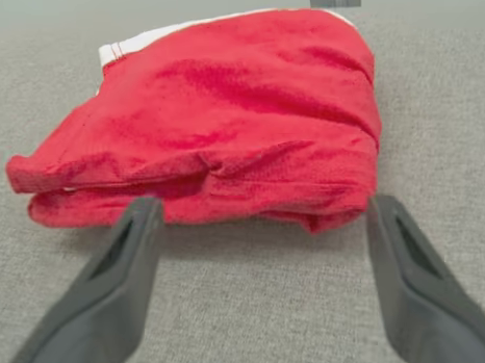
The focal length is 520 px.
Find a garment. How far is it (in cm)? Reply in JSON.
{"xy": [228, 127], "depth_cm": 22.9}
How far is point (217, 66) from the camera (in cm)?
25.2
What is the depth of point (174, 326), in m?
0.21
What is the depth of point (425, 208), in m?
0.23
